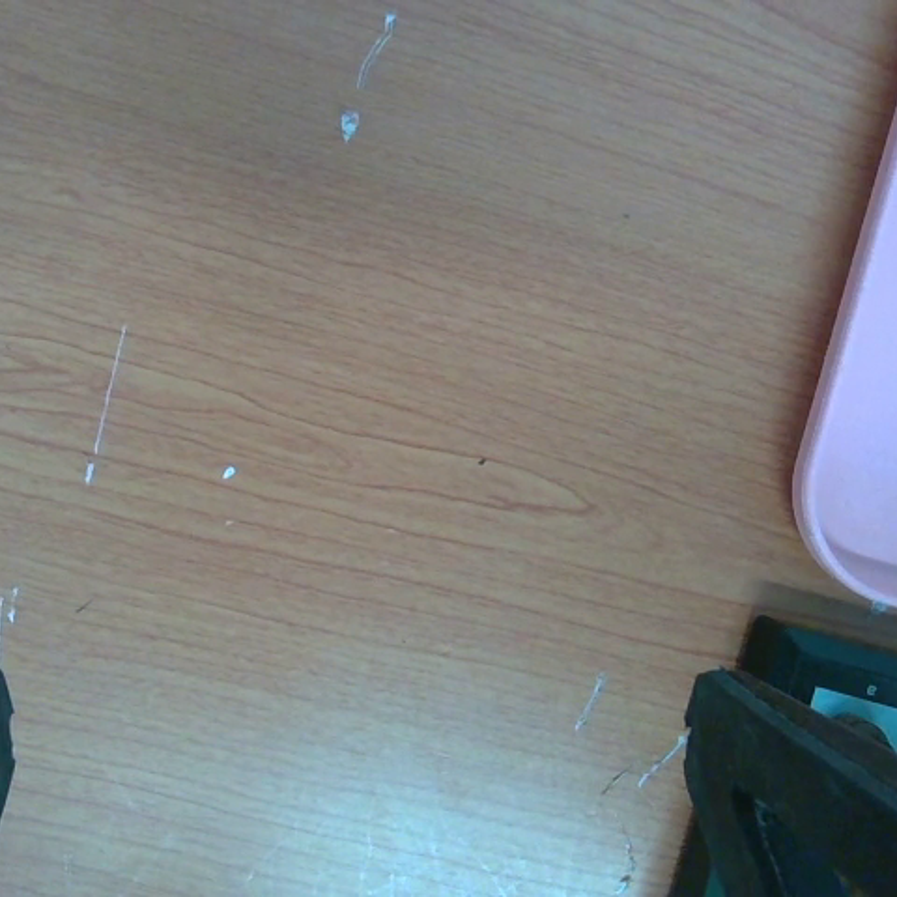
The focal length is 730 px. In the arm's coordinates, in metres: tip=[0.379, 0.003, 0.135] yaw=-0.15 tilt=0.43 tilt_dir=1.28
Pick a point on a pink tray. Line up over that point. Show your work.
Pink tray: at (871, 468)
Where the gripper would land: (322, 568)
Gap right in the image ~ 0.167 m
Gap up in the image ~ 0.029 m
Image right, in the arm's axes = (cos(yaw), sin(yaw)) = (cos(-0.15), sin(-0.15)) = (0.989, -0.149)
Image up, in the arm's axes = (-sin(yaw), cos(yaw)) = (0.149, 0.989)
Move = gap right * image right + gap up * image up = 0.167 * (0.989, -0.149) + 0.029 * (0.149, 0.989) = (0.169, 0.004) m
Target = tip + move = (0.379, 0.003) + (0.169, 0.004) = (0.548, 0.007) m
Length of the move = sqrt(0.169**2 + 0.004**2) = 0.169 m
Lined up before the move (within 0.02 m)? 0.169 >= 0.02, so no
